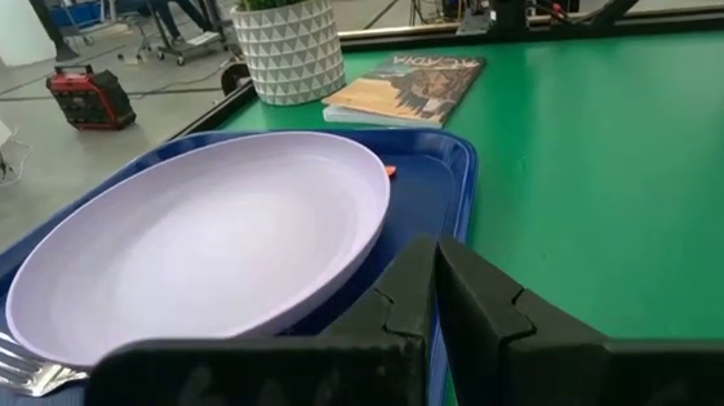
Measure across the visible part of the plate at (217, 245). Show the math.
True size ≈ 26.4 cm
Edge pixels: (15, 279), (384, 212)
Size in the image = √((384 − 15)² + (279 − 212)²) = 375 px
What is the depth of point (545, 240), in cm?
32.1
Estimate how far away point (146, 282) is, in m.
0.33
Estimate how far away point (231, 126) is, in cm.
58.2
